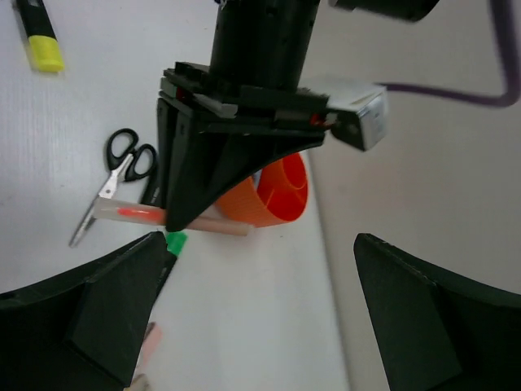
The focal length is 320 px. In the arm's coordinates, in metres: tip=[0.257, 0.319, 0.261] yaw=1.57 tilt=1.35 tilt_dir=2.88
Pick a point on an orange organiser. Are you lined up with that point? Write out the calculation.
Orange organiser: pixel (279, 199)
Spot straight below the gripper: (57, 280)
Gap right in the picture ≈ 0.258 m
Gap up in the picture ≈ 0.138 m
Picture right, in the arm's axes = (cos(yaw), sin(yaw)) = (cos(1.57), sin(1.57)) = (0.001, 1.000)
Picture up, in the arm's axes = (-sin(yaw), cos(yaw)) = (-1.000, 0.001)
Move = gap right · picture right + gap up · picture up = 0.258 · (0.001, 1.000) + 0.138 · (-1.000, 0.001) = (-0.138, 0.258) m
New position = tip + move = (0.257, 0.319) + (-0.138, 0.258) = (0.119, 0.577) m
Distance to move = √((-0.138)² + 0.258²) = 0.293 m
Lined up (within 0.02 m)? 0.293 ≥ 0.02, so no
